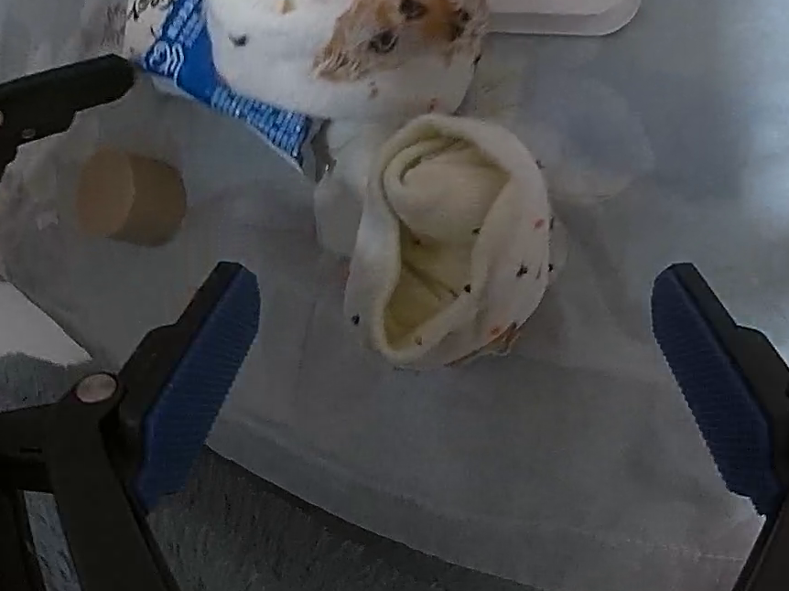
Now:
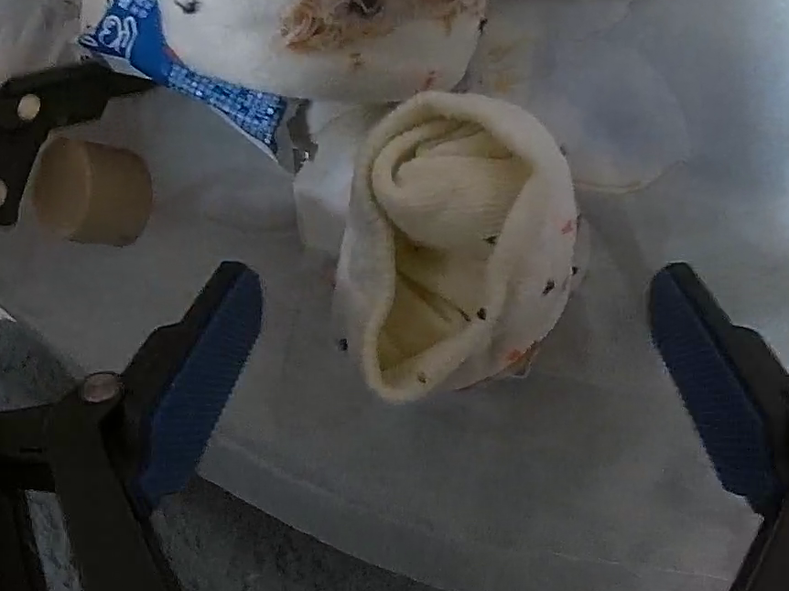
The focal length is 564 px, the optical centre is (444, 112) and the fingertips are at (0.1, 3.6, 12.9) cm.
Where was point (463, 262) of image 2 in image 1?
[453, 250]
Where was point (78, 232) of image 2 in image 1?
[118, 233]
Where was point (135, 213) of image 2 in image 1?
[170, 217]
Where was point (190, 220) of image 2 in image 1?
[220, 222]
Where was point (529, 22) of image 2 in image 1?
[516, 58]
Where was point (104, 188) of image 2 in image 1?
[144, 194]
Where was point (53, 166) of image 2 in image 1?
[93, 175]
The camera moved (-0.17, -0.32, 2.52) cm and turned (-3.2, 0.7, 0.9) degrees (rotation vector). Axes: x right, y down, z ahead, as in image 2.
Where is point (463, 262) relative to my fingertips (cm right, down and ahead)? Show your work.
In image 1: (453, 250)
Lens distortion: small
With the camera's turn undone = (453, 250) rotated by (3.2, -0.7, -0.9) degrees = (448, 217)
Parallax in y = 217 − 262 = -45 px
Pixels from centre = 217 − 112 = 105 px
Depth = (focal length × move down − pixels from centre × move ahead) / parallax = (564 × (-0.32) − 105 × 2.52) / (-45) = (-180.48 − 264.6) / (-45) = -445.08 / (-45) = 9.9 cm
Right of the camera = (x − centre x) × depth / focal length = (463 − 444) × 9.9 / 564 = 0.3 cm
Down from the camera = (y − centre y) × depth / focal length = (262 − 112) × 9.9 / 564 = 2.6 cm
From the fingertips = (right, down, depth) − fingertips = (0.3, 2.6, 9.9) − (0.1, 3.6, 12.9) = (0.2, -1.0, -3.0) cm
Between the fingers? maybe
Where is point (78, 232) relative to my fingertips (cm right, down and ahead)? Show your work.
In image 1: (118, 233)
Lens distortion: too large to triangulate
Depth by eye ≈ 13.6 cm
Right of the camera ≈ -10.6 cm
Down from the camera ≈ 3.5 cm
From the fingertips = (right, down, depth) − fingertips = (-10.6, 3.5, 13.6) − (0.1, 3.6, 12.9) = (-10.7, -0.1, 0.7) cm
Between the fingers? no
